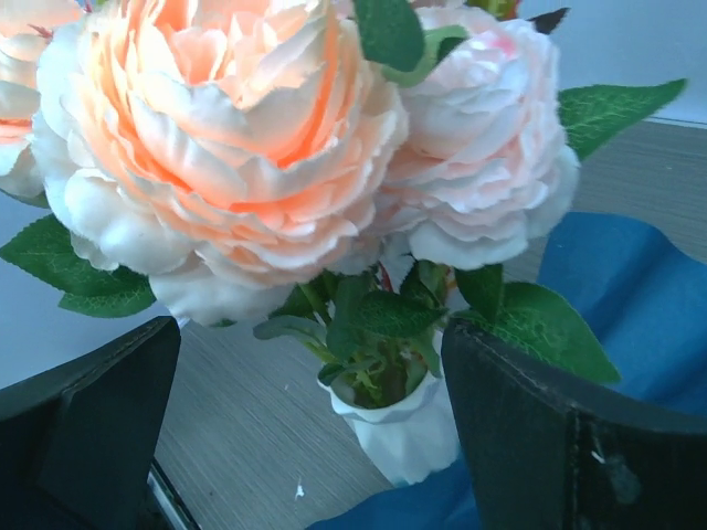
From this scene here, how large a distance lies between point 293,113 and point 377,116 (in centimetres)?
1.9

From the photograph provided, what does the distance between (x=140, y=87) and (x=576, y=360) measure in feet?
0.482

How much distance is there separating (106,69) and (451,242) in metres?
0.091

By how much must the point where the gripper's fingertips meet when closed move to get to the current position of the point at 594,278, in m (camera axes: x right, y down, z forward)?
(0.171, -0.011, 0.174)

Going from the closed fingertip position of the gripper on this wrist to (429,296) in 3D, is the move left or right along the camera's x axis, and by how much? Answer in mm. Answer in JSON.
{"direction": "right", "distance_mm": 43}

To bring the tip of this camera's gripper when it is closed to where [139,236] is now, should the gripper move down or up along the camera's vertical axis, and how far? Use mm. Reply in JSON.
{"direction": "up", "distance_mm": 25}

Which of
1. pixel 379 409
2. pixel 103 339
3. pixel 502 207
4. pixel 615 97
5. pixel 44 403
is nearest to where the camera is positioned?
pixel 44 403

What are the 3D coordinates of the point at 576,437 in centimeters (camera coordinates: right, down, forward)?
(3.4, 2.7, 7.5)

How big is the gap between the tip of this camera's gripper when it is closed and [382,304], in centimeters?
4.0

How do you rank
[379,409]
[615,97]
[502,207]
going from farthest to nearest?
[379,409] → [615,97] → [502,207]

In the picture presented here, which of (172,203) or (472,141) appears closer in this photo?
(172,203)

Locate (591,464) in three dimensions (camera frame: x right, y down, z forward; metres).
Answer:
(0.034, 0.029, 0.071)

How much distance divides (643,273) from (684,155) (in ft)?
1.081

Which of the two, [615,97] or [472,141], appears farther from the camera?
[615,97]

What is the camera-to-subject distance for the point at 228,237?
0.282 feet

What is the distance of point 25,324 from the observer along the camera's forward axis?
24.83 inches

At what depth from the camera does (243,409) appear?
56.1 cm

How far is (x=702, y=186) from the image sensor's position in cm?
53.7

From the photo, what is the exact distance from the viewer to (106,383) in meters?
0.095

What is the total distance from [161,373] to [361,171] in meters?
0.083

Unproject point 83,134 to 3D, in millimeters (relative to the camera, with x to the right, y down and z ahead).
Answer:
(-49, -24, 83)

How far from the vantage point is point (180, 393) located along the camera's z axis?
610 millimetres

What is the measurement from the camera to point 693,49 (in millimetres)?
556

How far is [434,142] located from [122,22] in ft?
0.230

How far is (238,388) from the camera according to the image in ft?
1.911

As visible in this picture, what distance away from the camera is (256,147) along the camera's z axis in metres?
0.081

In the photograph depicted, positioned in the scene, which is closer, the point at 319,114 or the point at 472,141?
the point at 319,114
